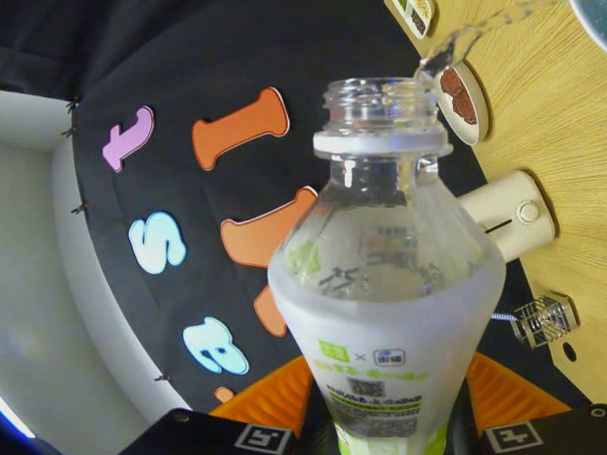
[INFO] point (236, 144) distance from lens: 83.0cm
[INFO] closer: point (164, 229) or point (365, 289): Point (365, 289)
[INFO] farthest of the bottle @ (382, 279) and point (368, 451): Point (368, 451)
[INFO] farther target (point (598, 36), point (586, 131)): Point (586, 131)
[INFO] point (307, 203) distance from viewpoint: 77.6cm
